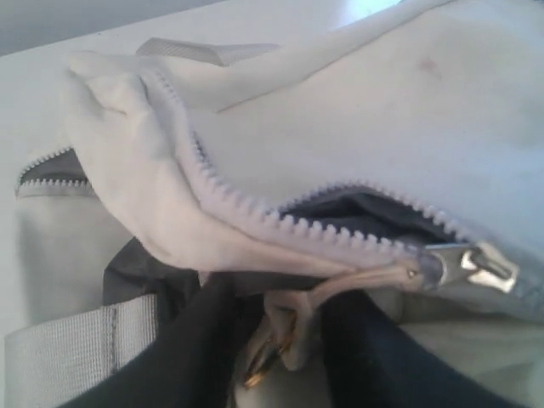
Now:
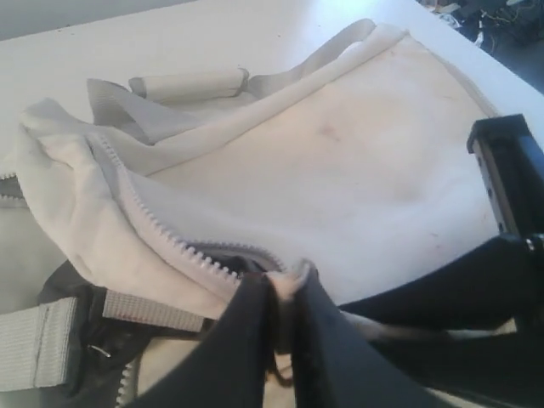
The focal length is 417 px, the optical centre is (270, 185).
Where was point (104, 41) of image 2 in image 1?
[148, 36]
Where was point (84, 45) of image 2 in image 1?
[128, 41]
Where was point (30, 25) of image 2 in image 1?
[70, 28]
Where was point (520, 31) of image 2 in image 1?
out of view
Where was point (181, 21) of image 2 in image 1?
[226, 12]
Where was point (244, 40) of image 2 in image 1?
[295, 24]
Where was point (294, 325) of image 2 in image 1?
on the gripper
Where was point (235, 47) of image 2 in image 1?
[286, 31]
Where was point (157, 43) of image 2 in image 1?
[204, 34]
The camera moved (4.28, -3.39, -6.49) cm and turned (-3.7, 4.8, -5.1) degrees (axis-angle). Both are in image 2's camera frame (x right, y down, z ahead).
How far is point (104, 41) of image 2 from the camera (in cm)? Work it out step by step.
Match in image 1: (148, 36)
Lens distortion: small
Without the rotation = (148, 36) rotated by (3.7, -4.8, 5.1) degrees = (121, -12)
Parallax in y = -12 - 41 = -53 px
Pixels from centre = -12 - 185 = -197 px
Depth = (focal length · move down - pixels from centre · move ahead) / parallax = (417 · (-3.39) - (-197) · (-6.49)) / (-53) = (-1413.63 - 1278.53) / (-53) = -2692.16 / (-53) = 50.8 cm
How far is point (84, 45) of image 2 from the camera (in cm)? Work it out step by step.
Match in image 1: (128, 41)
Lens distortion: small
Without the rotation = (128, 41) rotated by (3.7, -4.8, 5.1) degrees = (99, -10)
Parallax in y = -10 - 45 = -55 px
Pixels from centre = -10 - 185 = -195 px
Depth = (focal length · move down - pixels from centre · move ahead) / parallax = (417 · (-3.39) - (-195) · (-6.49)) / (-55) = (-1413.63 - 1265.55) / (-55) = -2679.18 / (-55) = 48.7 cm
